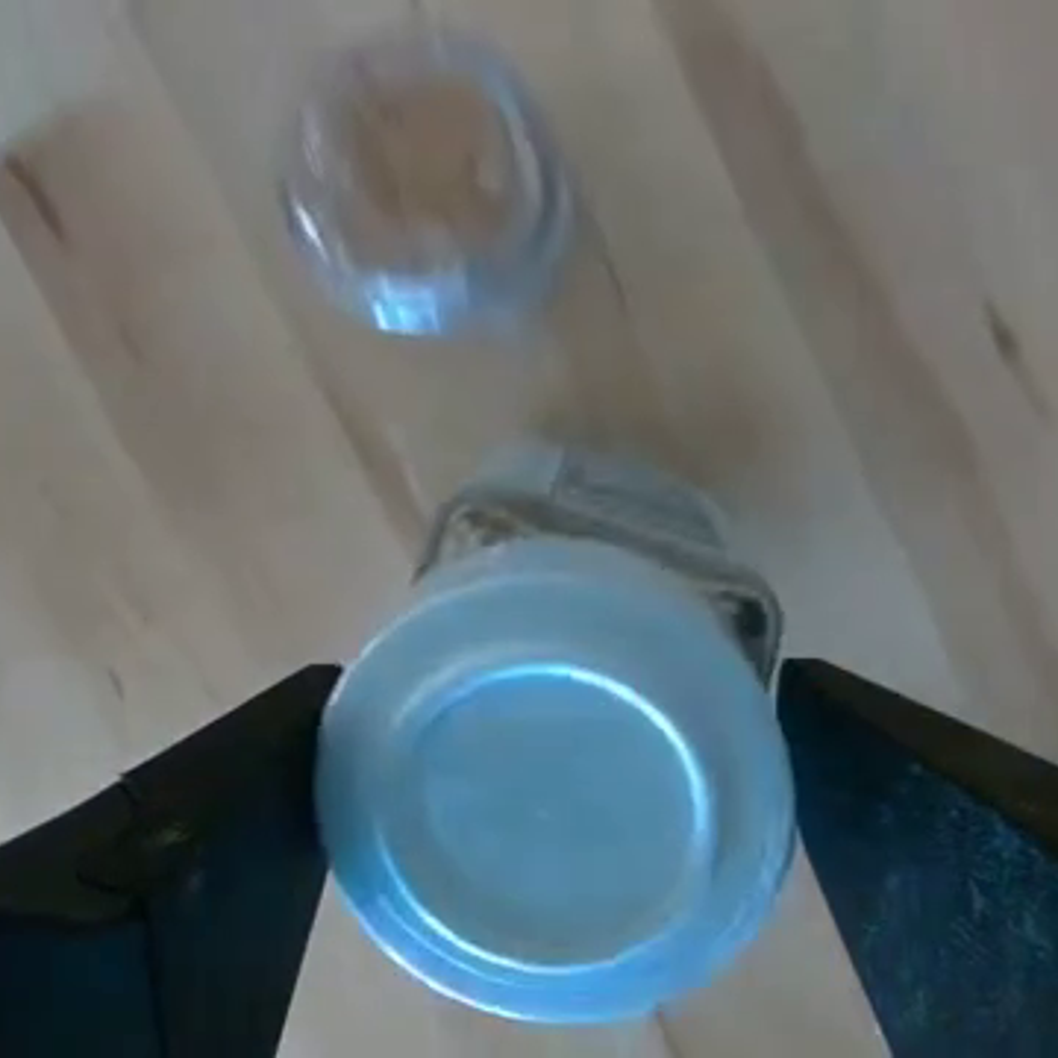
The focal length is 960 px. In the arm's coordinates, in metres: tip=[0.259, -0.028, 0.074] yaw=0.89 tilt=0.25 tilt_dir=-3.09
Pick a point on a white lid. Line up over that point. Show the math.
White lid: pixel (556, 794)
Going straight down, the gripper lands at: (570, 702)
Gap right in the picture ~ 0.001 m
Gap up in the picture ~ 0.001 m
Picture right, in the arm's axes = (cos(yaw), sin(yaw)) = (cos(0.89), sin(0.89)) = (0.629, 0.777)
Picture up, in the arm's axes = (-sin(yaw), cos(yaw)) = (-0.777, 0.629)
Move = gap right * picture right + gap up * picture up = 0.001 * (0.629, 0.777) + 0.001 * (-0.777, 0.629) = (0.000, 0.001) m
Target = tip + move = (0.259, -0.028) + (0.000, 0.001) = (0.259, -0.027) m
Distance to move = sqrt(0.000**2 + 0.001**2) = 0.001 m
Lined up already (within 0.02 m)? 0.001 < 0.02, so yes
